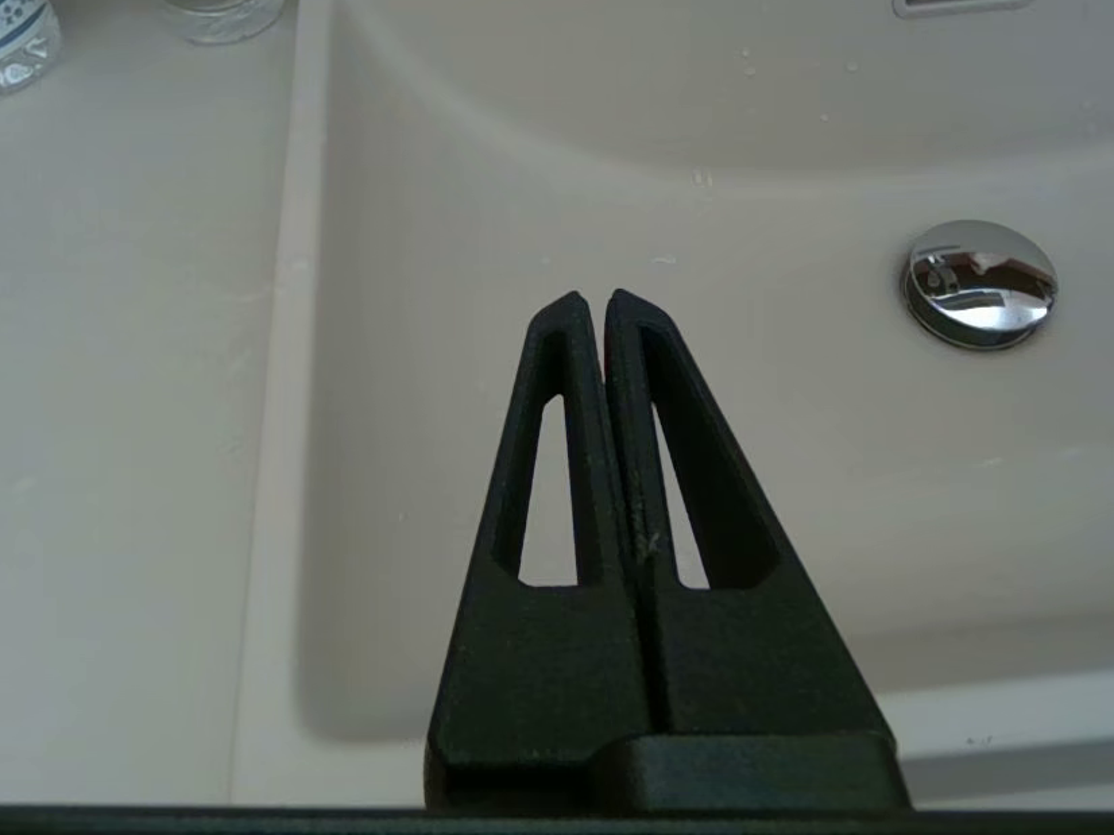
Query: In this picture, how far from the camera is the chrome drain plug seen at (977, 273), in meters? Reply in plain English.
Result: Maybe 0.413 meters.
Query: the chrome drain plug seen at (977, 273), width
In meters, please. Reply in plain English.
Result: 0.067 meters wide.
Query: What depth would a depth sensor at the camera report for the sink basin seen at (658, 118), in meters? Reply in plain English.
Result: 0.437 meters.
